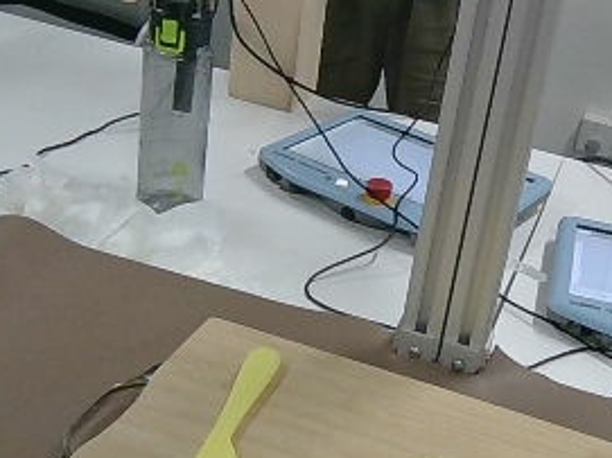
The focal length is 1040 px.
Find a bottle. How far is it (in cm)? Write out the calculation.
Position in the image: (179, 30)
Opposite edges: (140, 99), (208, 102)
Apparent span = √((208 - 140)² + (102 - 99)²) = 68 px
True span ≈ 6.7 cm
Distance from the camera = focal length · true span / apparent span = 1040 · 6.7 / 68 = 102.5 cm
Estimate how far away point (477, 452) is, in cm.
65.5
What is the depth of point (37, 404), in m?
0.652
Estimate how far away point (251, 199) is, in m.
1.173
